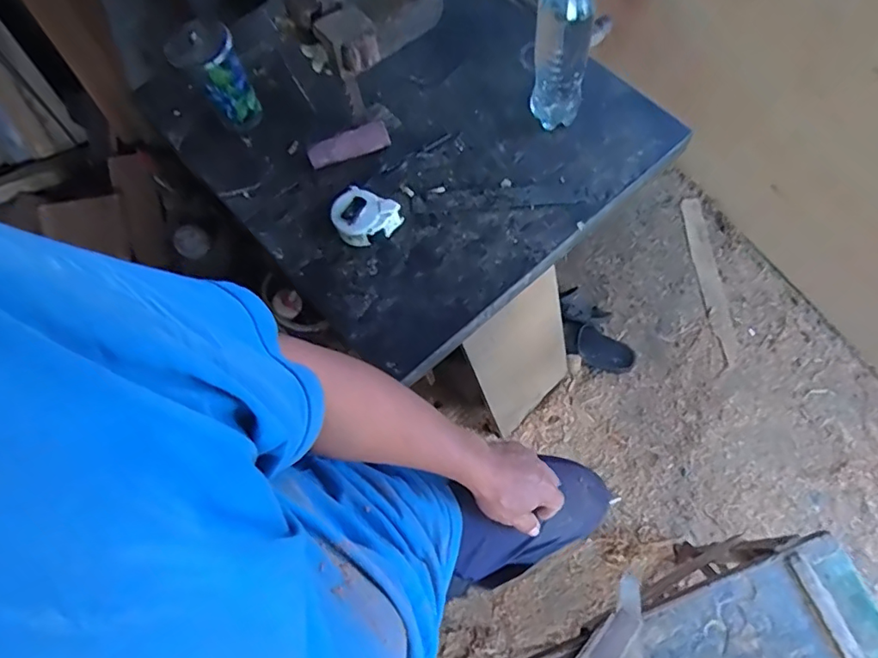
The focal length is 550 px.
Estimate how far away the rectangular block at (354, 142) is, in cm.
67.8
